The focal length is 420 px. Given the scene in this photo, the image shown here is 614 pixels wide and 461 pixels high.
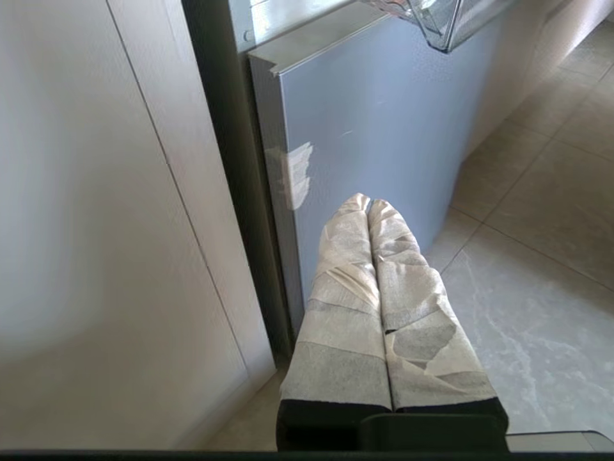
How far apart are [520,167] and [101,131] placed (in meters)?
1.437

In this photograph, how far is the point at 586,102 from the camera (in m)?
1.707

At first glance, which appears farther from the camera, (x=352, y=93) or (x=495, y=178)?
(x=495, y=178)

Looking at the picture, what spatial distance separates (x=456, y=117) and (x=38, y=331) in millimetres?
788

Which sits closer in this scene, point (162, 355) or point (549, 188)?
point (162, 355)

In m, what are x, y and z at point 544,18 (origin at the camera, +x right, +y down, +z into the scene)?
(0.754, -0.671, 1.300)

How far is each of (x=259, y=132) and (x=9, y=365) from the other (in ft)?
1.174

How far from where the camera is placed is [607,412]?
0.936 m

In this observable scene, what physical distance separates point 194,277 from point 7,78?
33.9 centimetres

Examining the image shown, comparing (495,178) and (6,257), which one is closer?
(6,257)

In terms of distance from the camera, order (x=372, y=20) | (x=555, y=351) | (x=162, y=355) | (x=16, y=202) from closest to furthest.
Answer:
1. (x=16, y=202)
2. (x=372, y=20)
3. (x=162, y=355)
4. (x=555, y=351)

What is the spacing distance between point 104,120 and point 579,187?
1.504 metres

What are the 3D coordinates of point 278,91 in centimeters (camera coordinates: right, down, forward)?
(-2.8, -14.0, 42.9)

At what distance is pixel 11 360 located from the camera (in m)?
0.446

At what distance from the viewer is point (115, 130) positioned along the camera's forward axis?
1.338ft

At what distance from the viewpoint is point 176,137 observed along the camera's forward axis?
0.452 meters

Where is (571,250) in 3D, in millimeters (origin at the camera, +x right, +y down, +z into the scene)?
(803, 58, 1235)

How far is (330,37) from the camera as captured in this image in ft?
1.508

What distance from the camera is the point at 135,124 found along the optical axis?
41.7cm

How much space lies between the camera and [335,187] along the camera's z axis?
61.5cm

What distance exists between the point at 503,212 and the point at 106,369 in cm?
120.8

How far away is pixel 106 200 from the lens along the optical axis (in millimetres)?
438

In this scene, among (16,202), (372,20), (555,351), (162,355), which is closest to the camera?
(16,202)
